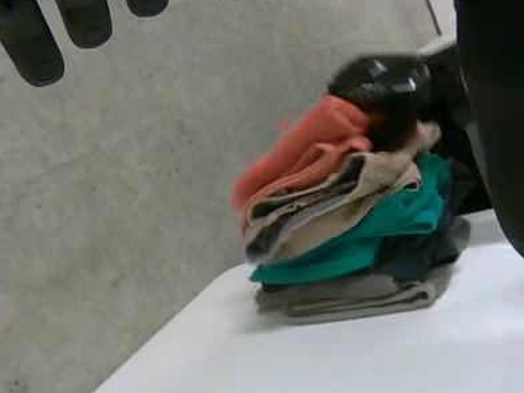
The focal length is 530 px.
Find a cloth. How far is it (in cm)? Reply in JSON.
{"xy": [404, 213], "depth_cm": 52.8}
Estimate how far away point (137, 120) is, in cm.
91.5
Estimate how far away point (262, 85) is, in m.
1.25
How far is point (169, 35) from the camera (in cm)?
103.4
